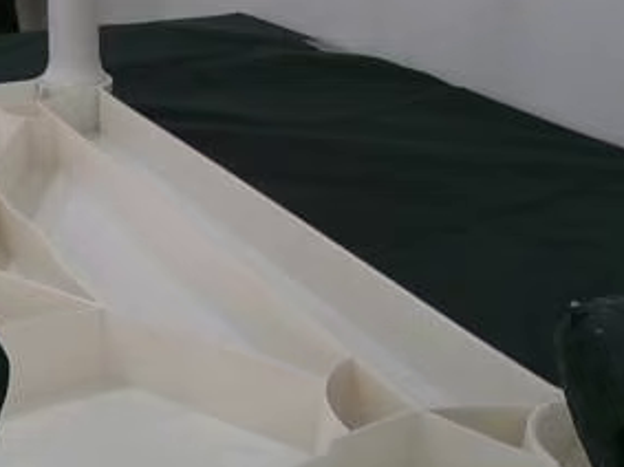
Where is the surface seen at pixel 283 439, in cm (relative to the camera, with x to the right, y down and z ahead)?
(-1.0, 7.1, 31.6)

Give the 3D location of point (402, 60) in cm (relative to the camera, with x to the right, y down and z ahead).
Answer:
(8.6, -16.7, 88.5)

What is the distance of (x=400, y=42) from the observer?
884mm

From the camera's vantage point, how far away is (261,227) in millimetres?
449

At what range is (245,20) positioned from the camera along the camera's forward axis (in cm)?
95.1

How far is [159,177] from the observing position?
538 millimetres

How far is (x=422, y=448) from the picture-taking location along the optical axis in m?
0.287

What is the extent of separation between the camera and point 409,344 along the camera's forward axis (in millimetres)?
350

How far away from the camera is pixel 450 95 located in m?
0.822

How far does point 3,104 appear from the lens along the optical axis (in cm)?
57.0

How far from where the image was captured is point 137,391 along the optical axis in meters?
0.342
